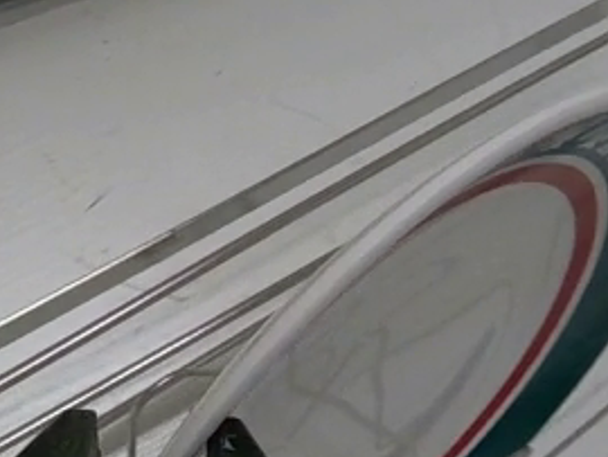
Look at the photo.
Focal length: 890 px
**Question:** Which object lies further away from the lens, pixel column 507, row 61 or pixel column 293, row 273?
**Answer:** pixel column 507, row 61

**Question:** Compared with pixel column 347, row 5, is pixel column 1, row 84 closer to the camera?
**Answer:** Yes

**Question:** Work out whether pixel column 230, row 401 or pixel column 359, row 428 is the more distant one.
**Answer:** pixel column 359, row 428

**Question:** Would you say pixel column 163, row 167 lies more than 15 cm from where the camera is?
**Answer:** Yes

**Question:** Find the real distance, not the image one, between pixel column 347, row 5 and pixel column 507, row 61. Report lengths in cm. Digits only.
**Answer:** 7.4

